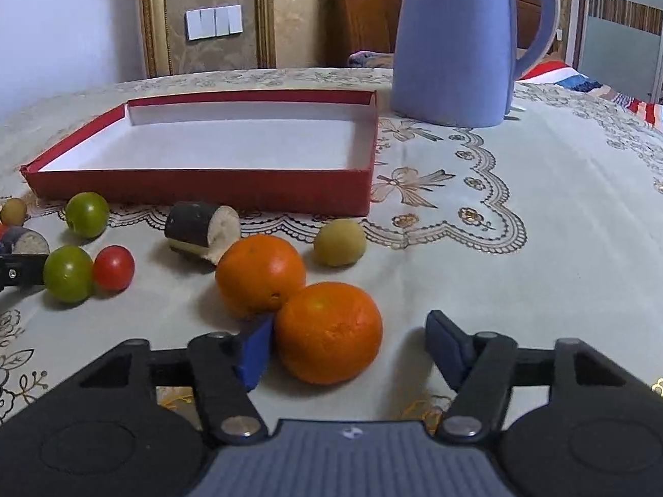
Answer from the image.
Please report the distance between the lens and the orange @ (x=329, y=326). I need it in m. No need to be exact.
The distance from the camera to the orange @ (x=329, y=326) is 0.14 meters.
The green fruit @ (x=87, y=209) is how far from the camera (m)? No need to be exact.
The green fruit @ (x=87, y=209) has a depth from the camera of 0.22 meters.
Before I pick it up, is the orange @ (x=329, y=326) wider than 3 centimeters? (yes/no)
yes
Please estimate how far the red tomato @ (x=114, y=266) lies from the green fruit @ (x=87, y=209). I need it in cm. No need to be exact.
The red tomato @ (x=114, y=266) and the green fruit @ (x=87, y=209) sit about 7 centimeters from each other.
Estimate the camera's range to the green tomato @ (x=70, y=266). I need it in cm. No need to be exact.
Measured from the camera, the green tomato @ (x=70, y=266) is 17 centimeters away.
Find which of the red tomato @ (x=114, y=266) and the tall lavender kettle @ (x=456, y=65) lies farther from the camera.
Checking the red tomato @ (x=114, y=266) against the tall lavender kettle @ (x=456, y=65), the farther from the camera turns out to be the tall lavender kettle.
